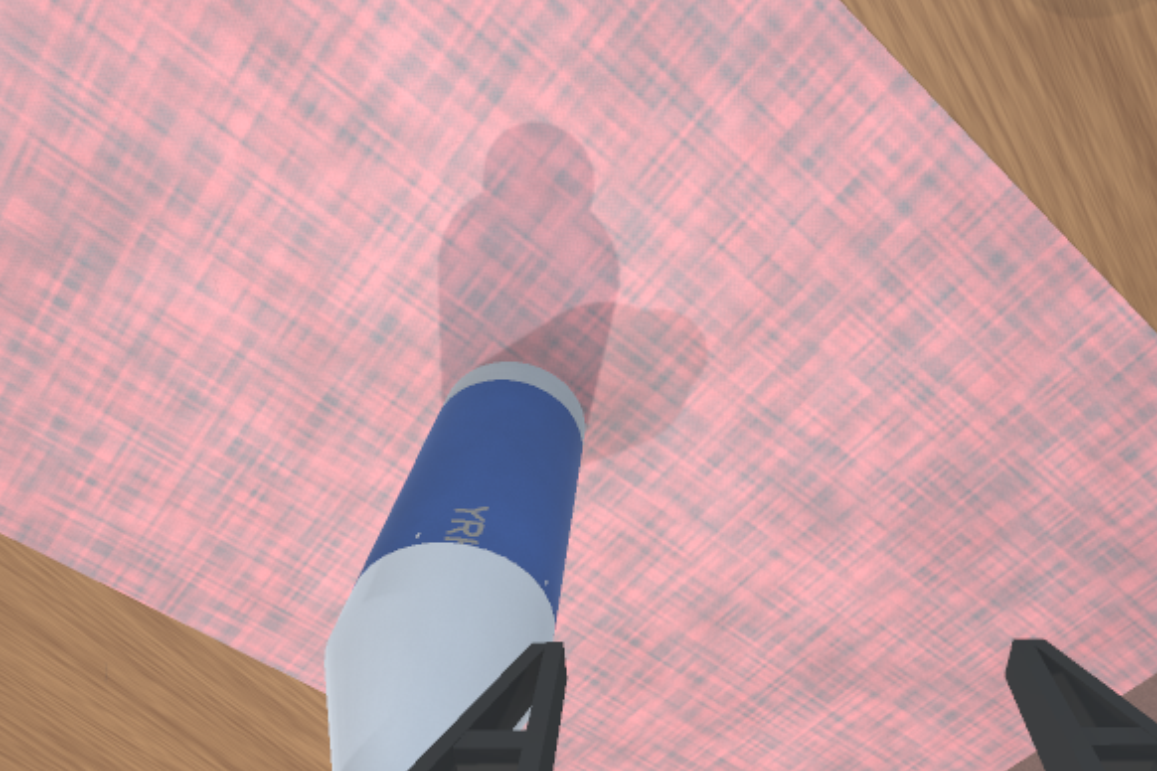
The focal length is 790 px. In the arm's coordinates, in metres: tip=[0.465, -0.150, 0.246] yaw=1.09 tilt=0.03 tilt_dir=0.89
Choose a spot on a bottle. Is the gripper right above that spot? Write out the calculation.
Bottle: at (452, 581)
Going straight down, the gripper lands at: (695, 181)
Error right in the picture: about -0.065 m
Error up in the picture: about -0.069 m
Picture right, in the arm's axes = (cos(yaw), sin(yaw)) = (cos(1.09), sin(1.09)) = (0.462, 0.887)
Picture up, in the arm's axes = (-sin(yaw), cos(yaw)) = (-0.887, 0.462)
Move = error right * picture right + error up * picture up = -0.065 * (0.462, 0.887) + (-0.069) * (-0.887, 0.462) = (0.031, -0.090) m
Target = tip + move = (0.465, -0.150) + (0.031, -0.090) = (0.496, -0.240) m
Length of the move = sqrt(0.031^2 + (-0.090)^2) = 0.095 m
Lined up (within 0.02 m)? 0.095 >= 0.02, so no
